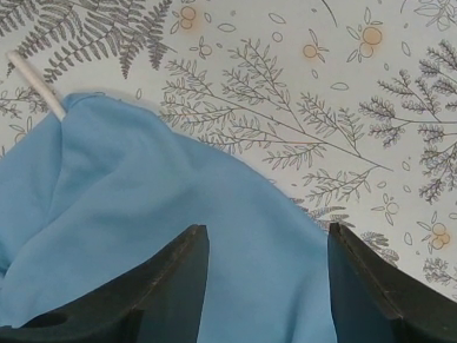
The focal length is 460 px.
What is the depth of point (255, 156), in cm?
29.3
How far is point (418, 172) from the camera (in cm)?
30.9
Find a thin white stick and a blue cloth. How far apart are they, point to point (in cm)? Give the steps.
Thin white stick: at (28, 72), depth ≈ 26.4 cm
Blue cloth: at (54, 222), depth ≈ 26.0 cm
Difference across the image ≈ 8.7 cm
Depth difference = 26.4 − 26.0 = 0.4 cm
Total distance = √(difference across the image² + depth difference²) = √(8.7² + 0.4²) = 8.7 cm
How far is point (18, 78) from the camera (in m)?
0.271
